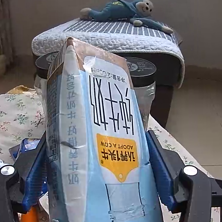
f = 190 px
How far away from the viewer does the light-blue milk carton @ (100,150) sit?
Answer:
0.081 metres
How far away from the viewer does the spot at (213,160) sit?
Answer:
0.656 metres
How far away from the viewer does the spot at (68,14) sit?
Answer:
1.079 metres
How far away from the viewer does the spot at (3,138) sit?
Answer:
0.376 metres
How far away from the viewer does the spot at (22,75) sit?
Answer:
1.201 metres
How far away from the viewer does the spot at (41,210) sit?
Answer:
0.257 metres
